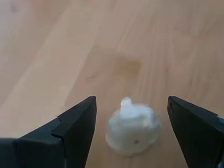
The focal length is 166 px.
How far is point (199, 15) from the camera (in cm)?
17.5
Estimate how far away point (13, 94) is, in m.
0.135
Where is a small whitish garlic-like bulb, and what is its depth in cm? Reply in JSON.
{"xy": [133, 130], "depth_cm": 9.6}
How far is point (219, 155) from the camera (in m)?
0.064
